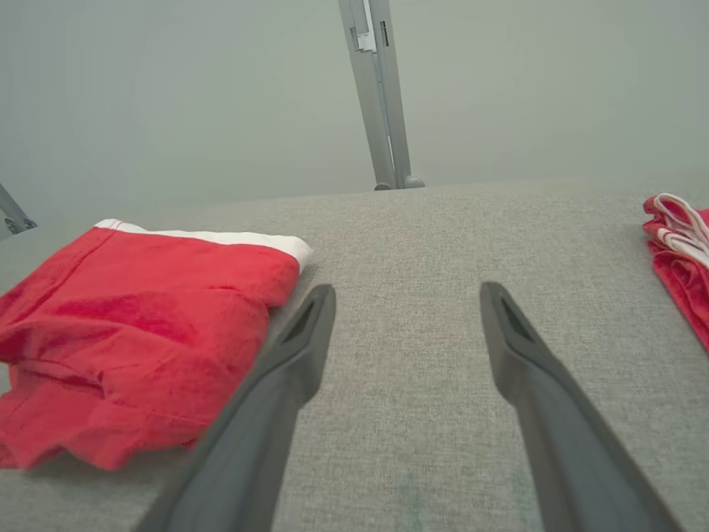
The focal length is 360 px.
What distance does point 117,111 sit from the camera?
717 mm

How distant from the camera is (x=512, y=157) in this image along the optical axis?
59.6cm

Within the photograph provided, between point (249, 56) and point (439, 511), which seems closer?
point (439, 511)

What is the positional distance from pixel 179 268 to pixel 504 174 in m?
0.557

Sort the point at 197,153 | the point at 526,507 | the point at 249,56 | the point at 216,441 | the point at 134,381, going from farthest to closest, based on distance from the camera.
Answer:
the point at 197,153 → the point at 249,56 → the point at 134,381 → the point at 526,507 → the point at 216,441

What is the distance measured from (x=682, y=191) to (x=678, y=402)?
211 mm

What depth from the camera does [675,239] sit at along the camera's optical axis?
0.193 m

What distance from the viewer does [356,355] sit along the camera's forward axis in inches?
8.17

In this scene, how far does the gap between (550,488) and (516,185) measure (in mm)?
317

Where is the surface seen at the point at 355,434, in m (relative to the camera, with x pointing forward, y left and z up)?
(0.173, -0.001, -0.079)

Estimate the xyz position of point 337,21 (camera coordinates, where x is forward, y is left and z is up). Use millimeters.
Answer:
(541, 25, 363)

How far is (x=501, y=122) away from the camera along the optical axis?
1.862ft

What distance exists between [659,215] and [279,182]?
0.631 meters

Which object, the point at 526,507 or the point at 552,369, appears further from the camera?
the point at 526,507

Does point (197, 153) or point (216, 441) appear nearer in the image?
point (216, 441)

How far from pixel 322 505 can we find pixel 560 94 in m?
0.611

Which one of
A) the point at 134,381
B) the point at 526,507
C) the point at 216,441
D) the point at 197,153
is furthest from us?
the point at 197,153

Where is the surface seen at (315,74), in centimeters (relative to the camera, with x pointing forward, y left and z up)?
(59.3, 6.1, 30.9)

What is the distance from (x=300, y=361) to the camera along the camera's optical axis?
0.280 feet

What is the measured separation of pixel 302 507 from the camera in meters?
0.156

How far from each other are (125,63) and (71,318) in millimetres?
641

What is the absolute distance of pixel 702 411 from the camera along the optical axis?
14.1 centimetres

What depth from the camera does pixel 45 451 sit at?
173 mm
